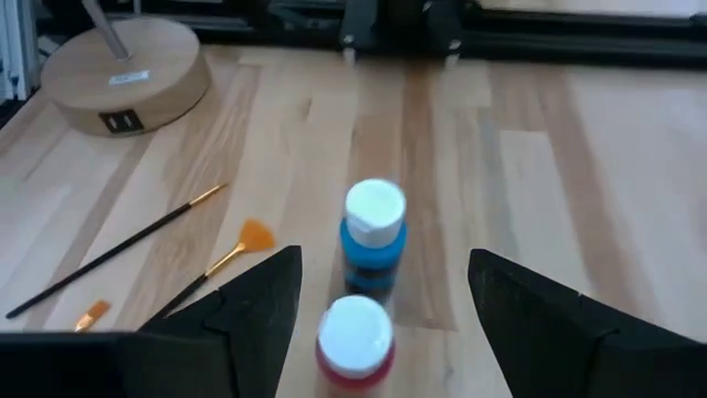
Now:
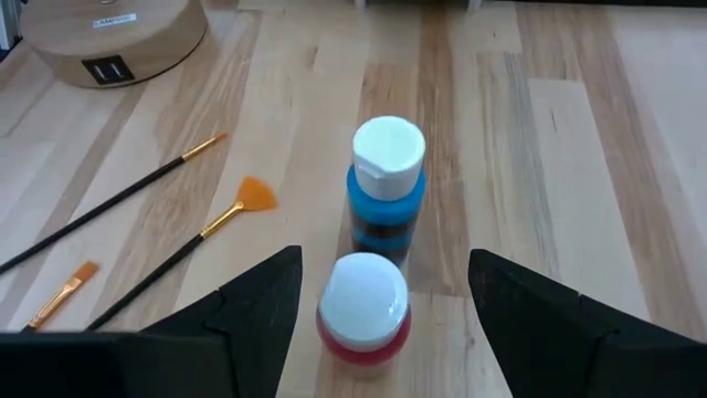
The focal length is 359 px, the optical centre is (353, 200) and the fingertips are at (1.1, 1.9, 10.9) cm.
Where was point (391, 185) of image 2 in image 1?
[378, 235]
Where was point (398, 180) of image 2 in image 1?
[383, 232]
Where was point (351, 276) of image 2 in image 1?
[345, 315]
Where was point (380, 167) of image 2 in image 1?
[368, 223]
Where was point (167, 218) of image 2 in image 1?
[174, 258]
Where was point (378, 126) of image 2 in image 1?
[366, 189]
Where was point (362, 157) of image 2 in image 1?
[353, 214]
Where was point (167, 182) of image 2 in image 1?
[174, 227]
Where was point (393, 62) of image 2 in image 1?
[380, 113]
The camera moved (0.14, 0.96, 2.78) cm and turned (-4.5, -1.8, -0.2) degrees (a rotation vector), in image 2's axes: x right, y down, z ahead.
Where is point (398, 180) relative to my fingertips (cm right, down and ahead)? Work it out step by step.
Same point in image 1: (383, 232)
Lens distortion: small
With the camera's turn undone = (383, 232) rotated by (4.5, 1.8, 0.2) degrees = (394, 204)
Disparity in y = 204 - 180 = 24 px
Pixels from centre = 204 - 200 = 4 px
Depth = (focal length × move down - pixels from centre × move ahead) / disparity = (359 × 0.96 - 4 × 2.78) / 24 = (344.64 - 11.12) / 24 = 333.52 / 24 = 13.9 cm
Right of the camera = (x - centre x) × depth / focal length = (398 - 353) × 13.9 / 359 = 1.7 cm
Down from the camera = (y - centre y) × depth / focal length = (180 - 200) × 13.9 / 359 = -0.8 cm
Offset = (right, down, depth) - fingertips = (1.7, -0.8, 13.9) - (1.1, 1.9, 10.9) = (0.6, -2.7, 3.0) cm
Between the fingers? no
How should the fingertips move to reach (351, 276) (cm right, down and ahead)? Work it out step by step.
Same point in image 1: (345, 315)
Lens distortion: small
With the camera's turn undone = (345, 315) rotated by (4.5, 1.8, 0.2) degrees = (356, 285)
Disparity in y = 285 - 276 = 9 px, too small to triangulate
Depth by eye ≈ 10.7 cm
Right of the camera = (x - centre x) × depth / focal length = (351 - 353) × 10.7 / 359 = -0.1 cm
Down from the camera = (y - centre y) × depth / focal length = (276 - 200) × 10.7 / 359 = 2.3 cm
Offset = (right, down, depth) - fingertips = (-0.1, 2.3, 10.7) - (1.1, 1.9, 10.9) = (-1.2, 0.4, -0.2) cm
Between the fingers? yes
